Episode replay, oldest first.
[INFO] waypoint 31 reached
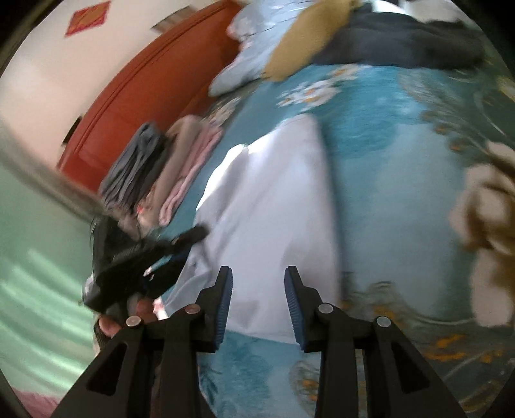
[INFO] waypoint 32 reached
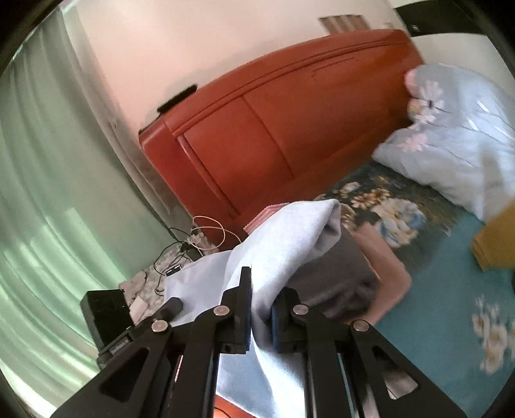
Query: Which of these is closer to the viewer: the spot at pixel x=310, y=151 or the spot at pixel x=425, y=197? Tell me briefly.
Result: The spot at pixel x=425, y=197 is the nearer one.
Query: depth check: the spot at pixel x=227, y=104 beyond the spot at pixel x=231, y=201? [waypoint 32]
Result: No.
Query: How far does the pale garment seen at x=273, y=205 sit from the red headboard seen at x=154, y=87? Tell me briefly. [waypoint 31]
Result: About 1101 millimeters, straight-line.
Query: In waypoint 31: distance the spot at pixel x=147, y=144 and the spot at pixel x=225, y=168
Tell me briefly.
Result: About 309 millimeters apart.
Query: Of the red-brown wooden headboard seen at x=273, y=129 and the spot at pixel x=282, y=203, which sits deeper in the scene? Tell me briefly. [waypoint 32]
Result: The spot at pixel x=282, y=203 is the farther one.
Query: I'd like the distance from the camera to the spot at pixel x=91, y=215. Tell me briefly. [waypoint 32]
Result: I'd say 759 millimeters.
